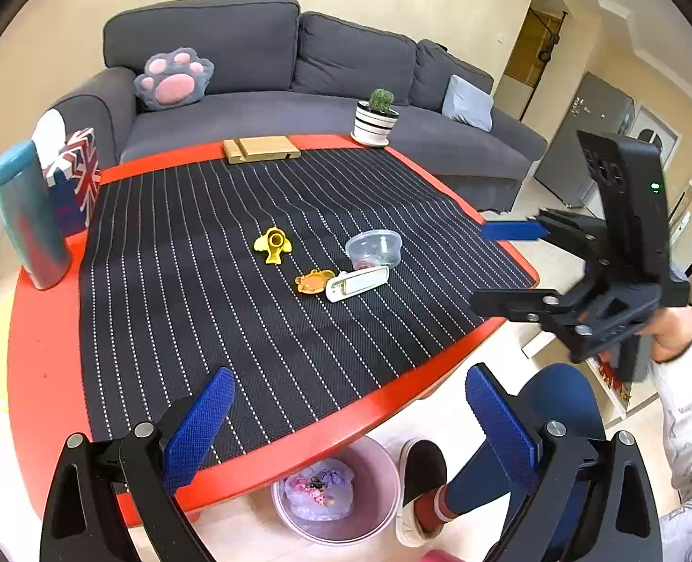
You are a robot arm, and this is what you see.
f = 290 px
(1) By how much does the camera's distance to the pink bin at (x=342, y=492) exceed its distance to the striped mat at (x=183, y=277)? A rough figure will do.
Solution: Approx. 238 mm
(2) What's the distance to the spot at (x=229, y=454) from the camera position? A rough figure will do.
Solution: Approx. 163 mm
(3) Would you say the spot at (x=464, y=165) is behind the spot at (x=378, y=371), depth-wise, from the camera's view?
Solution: Yes
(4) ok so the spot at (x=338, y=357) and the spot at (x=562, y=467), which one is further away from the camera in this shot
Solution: The spot at (x=338, y=357)
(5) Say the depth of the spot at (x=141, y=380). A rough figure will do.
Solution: Approx. 177 mm
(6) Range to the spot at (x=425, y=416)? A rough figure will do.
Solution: Approx. 696 mm
